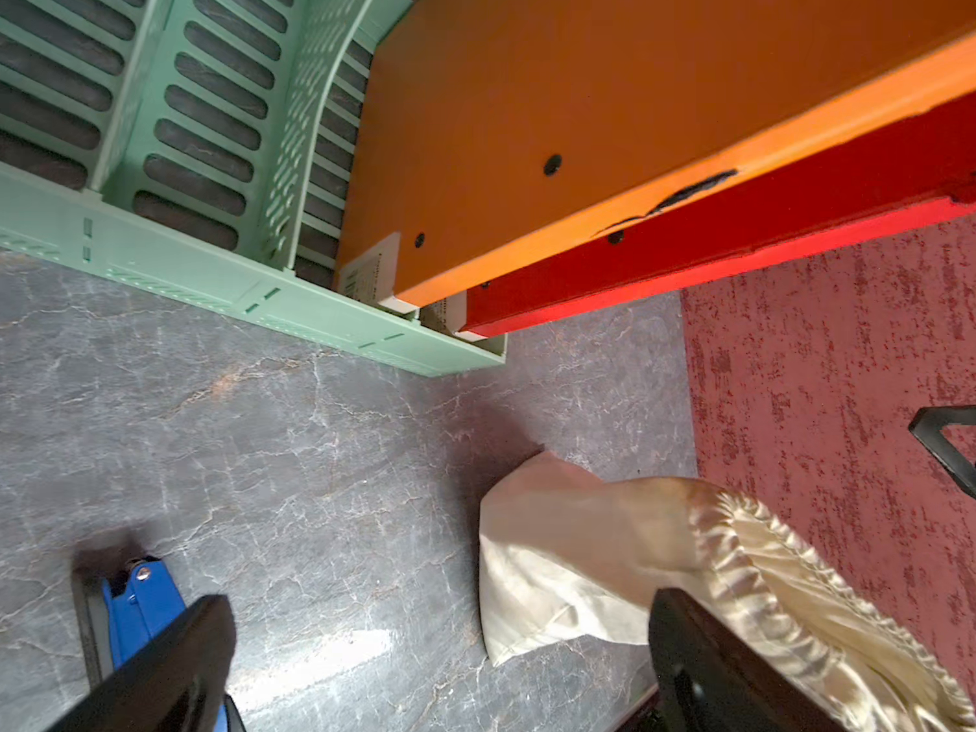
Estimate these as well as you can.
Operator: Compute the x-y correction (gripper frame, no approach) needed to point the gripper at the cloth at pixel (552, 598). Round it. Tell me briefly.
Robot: Shift 8 cm to the right and 19 cm down.
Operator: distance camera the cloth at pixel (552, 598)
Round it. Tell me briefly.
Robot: Roughly 31 cm.
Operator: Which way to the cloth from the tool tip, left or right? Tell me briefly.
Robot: right
